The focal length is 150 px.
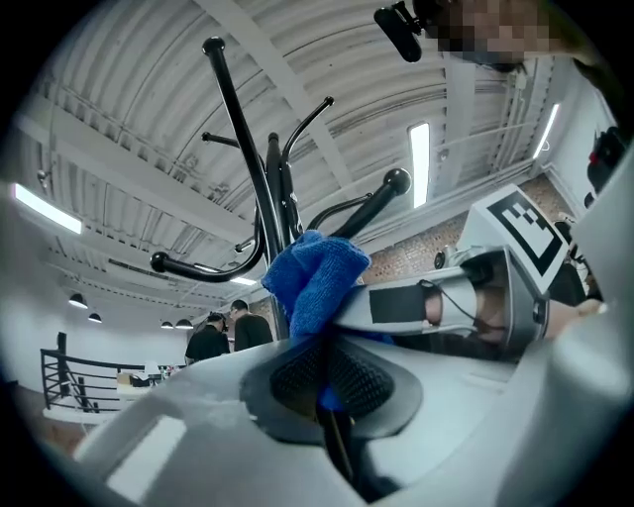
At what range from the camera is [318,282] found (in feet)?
0.304

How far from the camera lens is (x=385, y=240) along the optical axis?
8.906 ft

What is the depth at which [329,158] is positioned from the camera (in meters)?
1.310

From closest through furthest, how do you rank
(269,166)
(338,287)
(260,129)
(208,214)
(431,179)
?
(338,287)
(269,166)
(260,129)
(208,214)
(431,179)

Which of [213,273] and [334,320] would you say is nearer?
[334,320]

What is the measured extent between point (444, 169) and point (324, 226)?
233.2cm

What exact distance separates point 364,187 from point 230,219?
1969 mm

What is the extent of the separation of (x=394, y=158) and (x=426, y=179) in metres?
0.589

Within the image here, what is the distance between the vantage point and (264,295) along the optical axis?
363.6 centimetres

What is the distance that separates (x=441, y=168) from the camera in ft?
6.097

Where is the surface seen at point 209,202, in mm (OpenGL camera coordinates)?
(-1440, 716, -1545)

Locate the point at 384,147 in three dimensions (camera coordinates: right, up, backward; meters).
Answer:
(0.755, 1.396, -1.521)

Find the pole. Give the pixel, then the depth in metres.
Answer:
(279, 193), 0.183 metres

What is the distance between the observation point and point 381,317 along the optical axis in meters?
0.083

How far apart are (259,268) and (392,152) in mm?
3379

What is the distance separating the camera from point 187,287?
9.282ft

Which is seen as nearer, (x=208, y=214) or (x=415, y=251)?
(x=208, y=214)

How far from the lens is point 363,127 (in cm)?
127.4

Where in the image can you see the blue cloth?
(314, 280)
